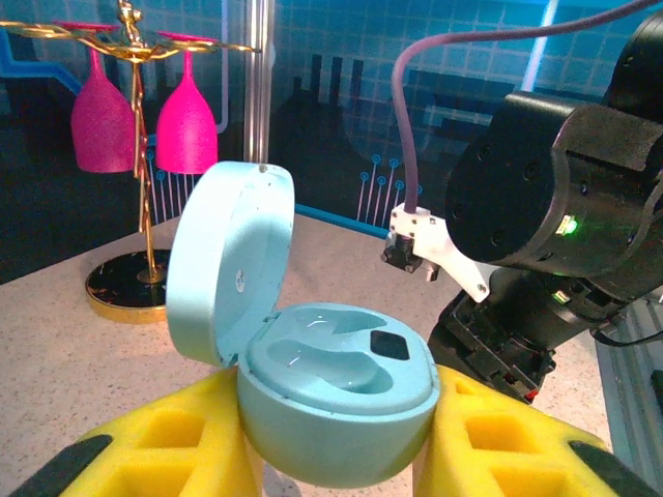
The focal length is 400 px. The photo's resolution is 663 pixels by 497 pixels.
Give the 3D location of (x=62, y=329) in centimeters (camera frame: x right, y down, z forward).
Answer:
(-30.1, 9.2, 44.7)

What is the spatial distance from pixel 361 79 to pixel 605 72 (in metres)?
0.383

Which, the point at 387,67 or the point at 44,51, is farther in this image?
the point at 387,67

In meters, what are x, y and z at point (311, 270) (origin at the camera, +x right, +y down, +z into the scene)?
(-0.031, 0.035, 0.625)

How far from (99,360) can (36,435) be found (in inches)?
3.53

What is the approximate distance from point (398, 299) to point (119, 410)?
36.7 cm

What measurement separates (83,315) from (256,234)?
475 mm

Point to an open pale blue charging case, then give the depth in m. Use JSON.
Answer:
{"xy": [337, 399], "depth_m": 0.064}

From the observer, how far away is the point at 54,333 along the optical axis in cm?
44.1

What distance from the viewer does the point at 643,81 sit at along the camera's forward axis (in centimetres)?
18.0

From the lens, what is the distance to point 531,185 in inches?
5.72

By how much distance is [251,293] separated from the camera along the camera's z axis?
0.318ft

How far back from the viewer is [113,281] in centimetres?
50.8

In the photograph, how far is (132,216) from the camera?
26.20 inches

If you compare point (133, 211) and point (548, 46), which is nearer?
point (548, 46)

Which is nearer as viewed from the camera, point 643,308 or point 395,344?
point 395,344

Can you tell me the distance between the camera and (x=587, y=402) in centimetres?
43.4

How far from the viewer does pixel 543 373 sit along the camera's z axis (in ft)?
0.741
